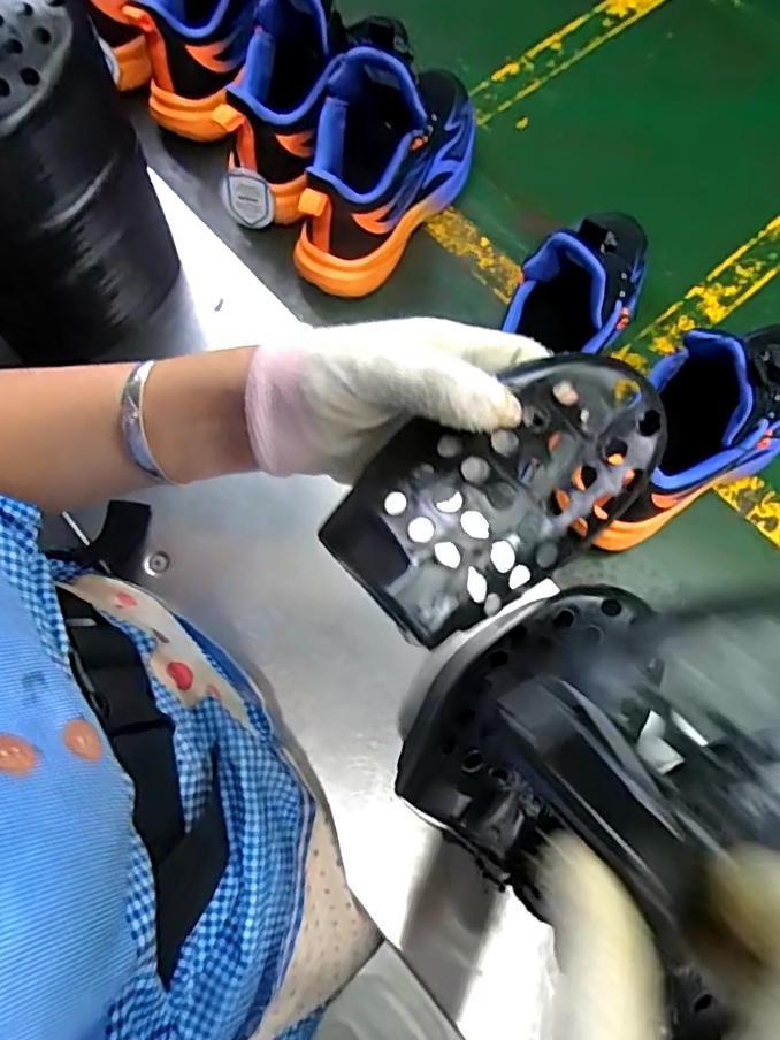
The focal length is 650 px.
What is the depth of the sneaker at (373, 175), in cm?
53.2
